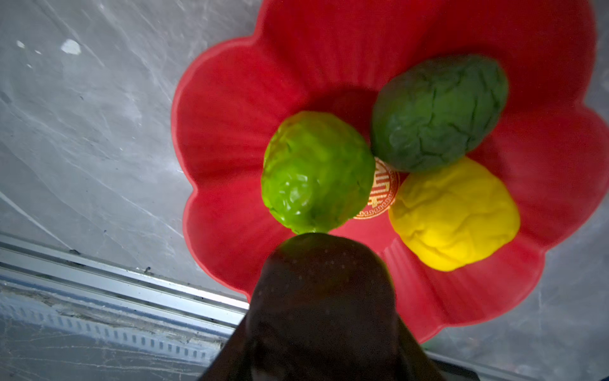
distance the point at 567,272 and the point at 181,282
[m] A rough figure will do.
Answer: 0.40 m.
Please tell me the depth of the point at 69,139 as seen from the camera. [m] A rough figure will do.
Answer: 0.17 m.
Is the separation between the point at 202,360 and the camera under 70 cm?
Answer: Yes.
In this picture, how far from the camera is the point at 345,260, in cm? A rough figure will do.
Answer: 7 cm.
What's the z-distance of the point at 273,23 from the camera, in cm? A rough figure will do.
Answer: 10 cm.
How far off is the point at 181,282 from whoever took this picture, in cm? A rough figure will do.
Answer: 23 cm.
